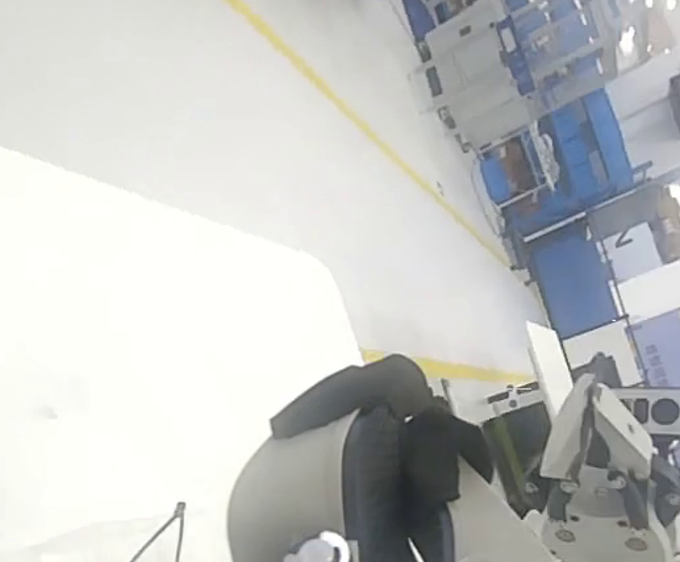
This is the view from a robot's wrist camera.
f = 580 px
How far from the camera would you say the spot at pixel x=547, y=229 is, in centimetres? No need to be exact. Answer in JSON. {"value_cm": 655}
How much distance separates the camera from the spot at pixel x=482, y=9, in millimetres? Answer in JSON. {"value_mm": 5794}
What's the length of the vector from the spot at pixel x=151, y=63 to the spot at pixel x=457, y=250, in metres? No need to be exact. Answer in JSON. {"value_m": 2.91}
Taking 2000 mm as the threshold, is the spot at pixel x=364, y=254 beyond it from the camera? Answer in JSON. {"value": true}
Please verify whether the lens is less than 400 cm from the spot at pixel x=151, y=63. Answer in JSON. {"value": true}
